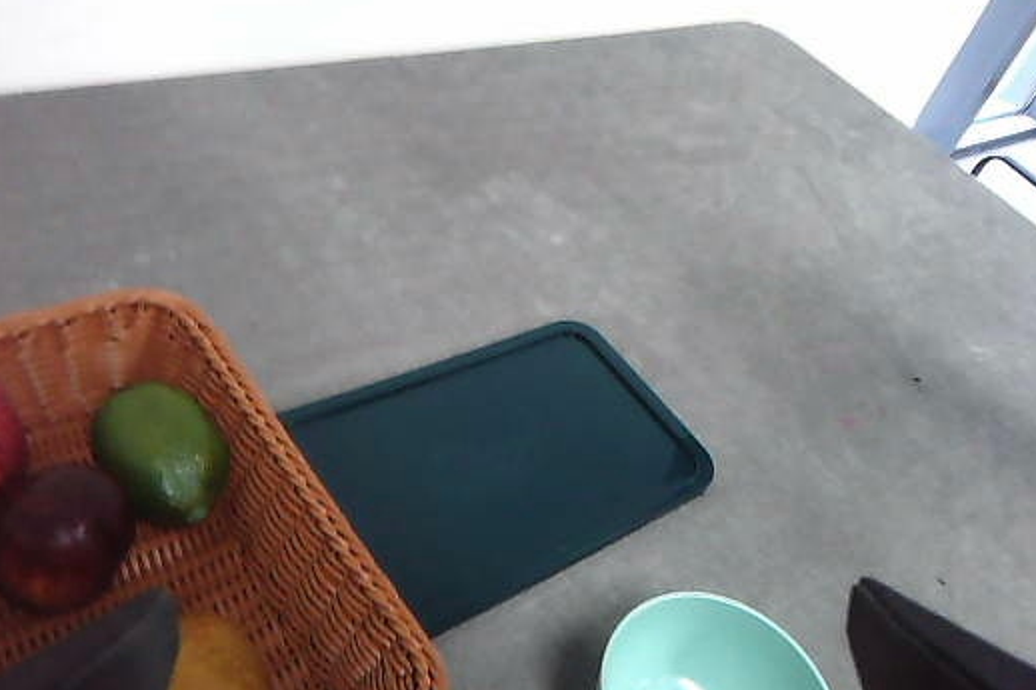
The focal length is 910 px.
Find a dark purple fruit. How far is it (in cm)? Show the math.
Pixel: (59, 531)
Edges: (22, 605), (90, 469)
Span in pixels = sqrt((90 - 22)**2 + (605 - 469)**2) = 152 px
Real span ~ 6.3 cm
Distance = focal length * real span / span in pixels = 910 * 6.3 / 152 = 37.7 cm
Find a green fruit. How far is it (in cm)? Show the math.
Pixel: (157, 441)
Edges: (119, 393), (208, 511)
Span in pixels = sqrt((208 - 119)**2 + (511 - 393)**2) = 148 px
Real span ~ 7.4 cm
Distance = focal length * real span / span in pixels = 910 * 7.4 / 148 = 45.5 cm
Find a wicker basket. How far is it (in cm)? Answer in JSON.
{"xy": [277, 561], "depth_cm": 44.8}
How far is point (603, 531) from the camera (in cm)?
54.1
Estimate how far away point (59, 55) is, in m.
0.686
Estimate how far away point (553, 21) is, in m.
0.954
